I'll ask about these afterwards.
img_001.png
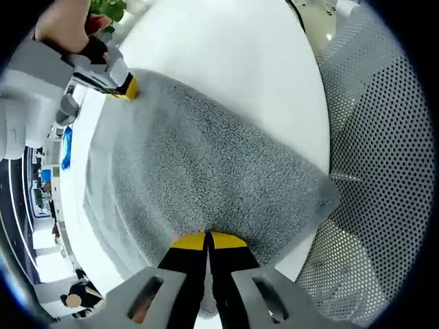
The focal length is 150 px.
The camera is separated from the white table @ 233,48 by 11.6 cm.
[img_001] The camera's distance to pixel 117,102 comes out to 18.4 cm.
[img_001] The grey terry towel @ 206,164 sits 11.3 cm from the camera.
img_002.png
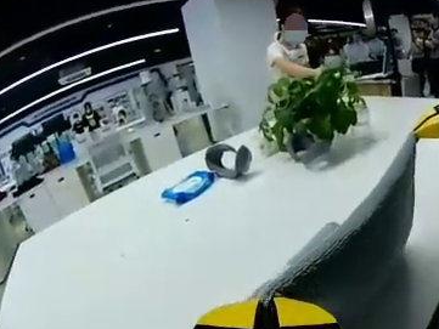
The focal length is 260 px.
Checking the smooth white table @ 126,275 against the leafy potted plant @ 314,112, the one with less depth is the smooth white table.
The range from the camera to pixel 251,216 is 60.1 cm.
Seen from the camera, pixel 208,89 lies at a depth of 417.2 cm.
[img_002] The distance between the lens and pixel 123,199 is 98.4 cm.
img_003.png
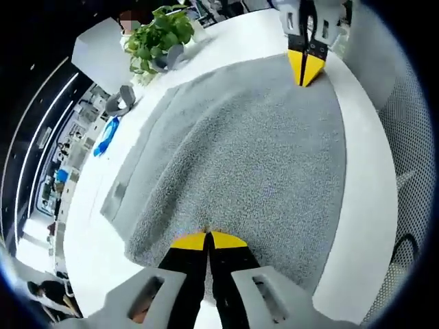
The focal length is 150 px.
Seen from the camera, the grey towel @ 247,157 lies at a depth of 13.4 cm.
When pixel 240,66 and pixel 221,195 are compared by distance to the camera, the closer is pixel 221,195.
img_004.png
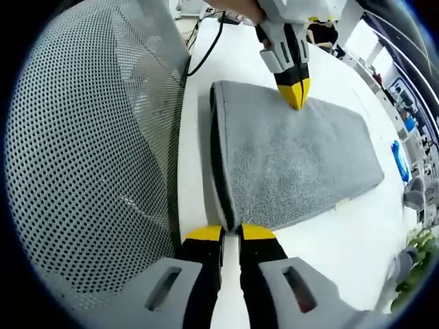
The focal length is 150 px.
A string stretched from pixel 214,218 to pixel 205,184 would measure 3.4 cm.
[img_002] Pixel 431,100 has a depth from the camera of 121.3 cm.
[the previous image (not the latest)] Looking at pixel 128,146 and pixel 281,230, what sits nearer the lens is pixel 281,230.
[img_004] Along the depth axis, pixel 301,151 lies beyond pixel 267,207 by 2.9 cm.
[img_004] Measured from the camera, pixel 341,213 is 14.2 cm away.
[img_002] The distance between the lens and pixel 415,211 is 40.5 cm.
